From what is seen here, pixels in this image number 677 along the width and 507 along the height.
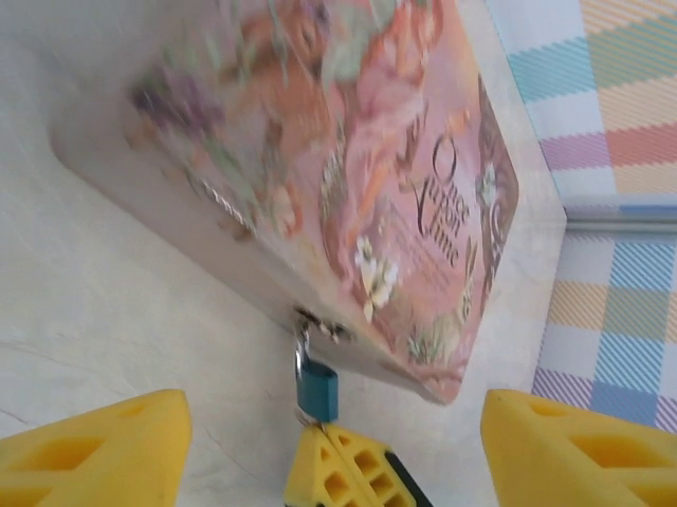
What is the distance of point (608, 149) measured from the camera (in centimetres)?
62.4

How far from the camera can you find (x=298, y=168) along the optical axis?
0.145 metres

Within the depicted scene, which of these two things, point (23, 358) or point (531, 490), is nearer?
point (531, 490)

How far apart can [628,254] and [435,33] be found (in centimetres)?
74.4

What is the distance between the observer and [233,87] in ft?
0.402

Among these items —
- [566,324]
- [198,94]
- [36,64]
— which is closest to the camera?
[198,94]

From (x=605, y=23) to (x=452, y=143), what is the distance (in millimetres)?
372

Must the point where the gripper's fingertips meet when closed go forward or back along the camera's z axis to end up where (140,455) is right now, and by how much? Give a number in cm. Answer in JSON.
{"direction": "back", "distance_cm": 2.2}

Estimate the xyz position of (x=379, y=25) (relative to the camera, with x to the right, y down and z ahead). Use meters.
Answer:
(0.020, -0.096, 0.172)

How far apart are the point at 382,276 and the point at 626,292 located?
0.740 m

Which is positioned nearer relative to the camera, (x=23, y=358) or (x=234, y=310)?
(x=23, y=358)

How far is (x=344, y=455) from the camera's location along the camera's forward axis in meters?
0.201

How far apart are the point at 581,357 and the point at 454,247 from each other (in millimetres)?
638

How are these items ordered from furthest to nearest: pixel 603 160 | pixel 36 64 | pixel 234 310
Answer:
pixel 603 160 → pixel 234 310 → pixel 36 64

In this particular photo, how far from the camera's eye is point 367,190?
0.177 meters

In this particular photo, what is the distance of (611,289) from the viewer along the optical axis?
0.746 meters

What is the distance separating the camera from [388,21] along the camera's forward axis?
17.7 centimetres

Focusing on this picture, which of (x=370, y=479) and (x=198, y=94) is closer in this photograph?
(x=198, y=94)

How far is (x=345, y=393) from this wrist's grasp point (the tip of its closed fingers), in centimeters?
23.1

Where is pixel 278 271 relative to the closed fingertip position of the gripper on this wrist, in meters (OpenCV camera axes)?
(-0.020, -0.029, 0.059)

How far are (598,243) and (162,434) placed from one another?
900mm

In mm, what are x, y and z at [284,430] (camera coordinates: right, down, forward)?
(-31, 114, 268)

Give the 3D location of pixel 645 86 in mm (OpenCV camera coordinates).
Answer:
(386, -208, 506)

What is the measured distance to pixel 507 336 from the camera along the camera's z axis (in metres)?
0.576

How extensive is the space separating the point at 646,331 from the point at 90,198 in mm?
829

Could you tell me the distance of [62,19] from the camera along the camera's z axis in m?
0.162

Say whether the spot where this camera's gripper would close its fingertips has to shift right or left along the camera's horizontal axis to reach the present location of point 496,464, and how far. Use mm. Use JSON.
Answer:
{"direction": "right", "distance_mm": 34}
